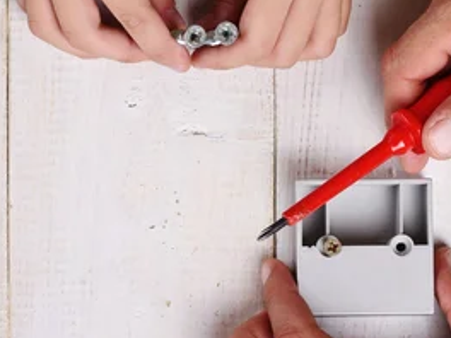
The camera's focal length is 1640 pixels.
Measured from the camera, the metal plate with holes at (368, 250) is 693mm away.
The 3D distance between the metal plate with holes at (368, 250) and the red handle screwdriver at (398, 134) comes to 63mm.
